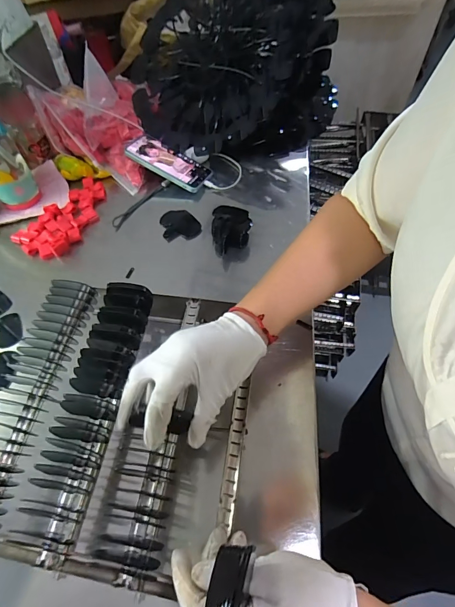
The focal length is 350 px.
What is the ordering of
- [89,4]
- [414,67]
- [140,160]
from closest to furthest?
[140,160]
[89,4]
[414,67]

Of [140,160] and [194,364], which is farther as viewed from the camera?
[140,160]

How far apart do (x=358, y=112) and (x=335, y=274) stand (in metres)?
1.15

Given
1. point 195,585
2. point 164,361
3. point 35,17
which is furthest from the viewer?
point 35,17

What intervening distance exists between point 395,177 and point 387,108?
1219 millimetres

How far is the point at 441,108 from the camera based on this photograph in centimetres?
28.2

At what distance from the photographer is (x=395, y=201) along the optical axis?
34.0cm

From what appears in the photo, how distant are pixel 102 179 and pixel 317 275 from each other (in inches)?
20.47

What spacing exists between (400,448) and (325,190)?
0.64 metres

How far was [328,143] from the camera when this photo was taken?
4.099 ft

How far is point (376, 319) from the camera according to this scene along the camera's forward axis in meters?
1.54

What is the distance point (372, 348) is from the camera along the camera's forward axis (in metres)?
1.55

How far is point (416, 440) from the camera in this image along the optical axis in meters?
0.38

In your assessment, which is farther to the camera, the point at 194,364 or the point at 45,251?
the point at 45,251

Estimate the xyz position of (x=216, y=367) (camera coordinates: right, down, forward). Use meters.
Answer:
(-0.010, 0.061, 0.334)

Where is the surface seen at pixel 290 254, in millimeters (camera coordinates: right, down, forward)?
(68, -52, 386)

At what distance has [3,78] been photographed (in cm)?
59.8

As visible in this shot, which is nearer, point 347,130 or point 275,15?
point 275,15

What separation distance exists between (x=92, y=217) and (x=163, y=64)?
33.8 centimetres

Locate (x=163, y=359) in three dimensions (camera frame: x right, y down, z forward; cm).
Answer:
(-6.1, 5.3, 33.4)

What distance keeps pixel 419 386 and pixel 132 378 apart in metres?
0.25

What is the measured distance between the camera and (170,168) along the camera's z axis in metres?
0.67

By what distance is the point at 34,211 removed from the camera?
0.66 meters
